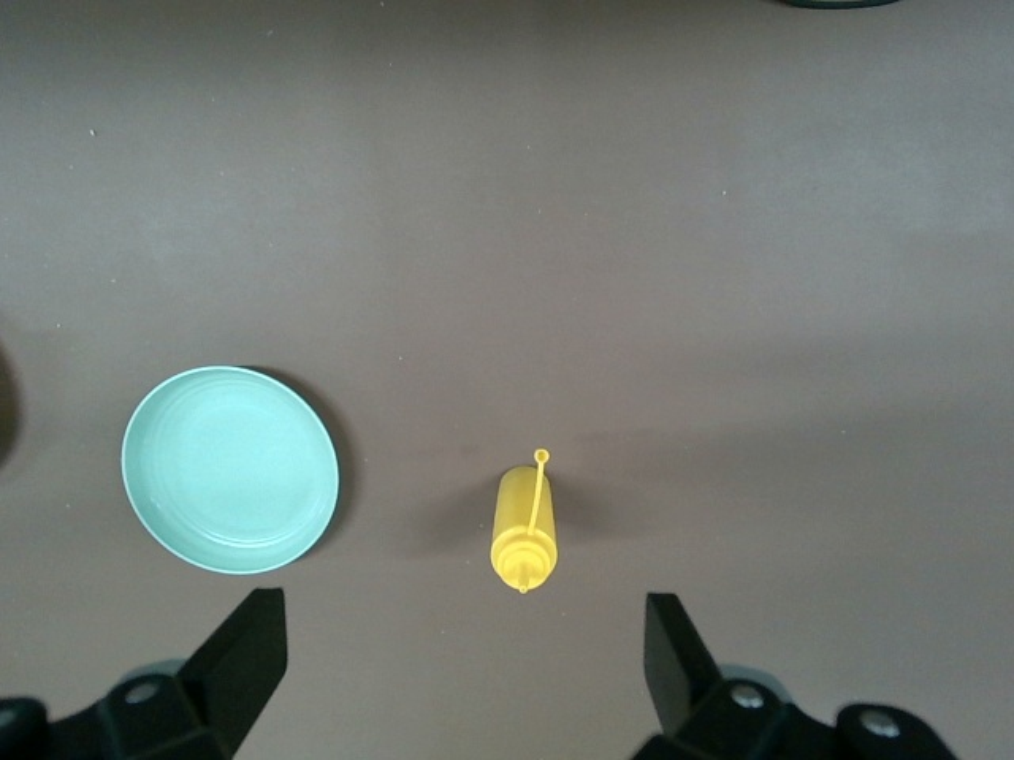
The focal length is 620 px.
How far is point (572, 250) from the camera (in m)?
0.53
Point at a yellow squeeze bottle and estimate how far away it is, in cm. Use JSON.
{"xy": [523, 553], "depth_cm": 42.9}
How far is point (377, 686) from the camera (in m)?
0.62
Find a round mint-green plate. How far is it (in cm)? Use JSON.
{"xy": [230, 463], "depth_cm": 57.0}
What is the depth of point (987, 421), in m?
0.56
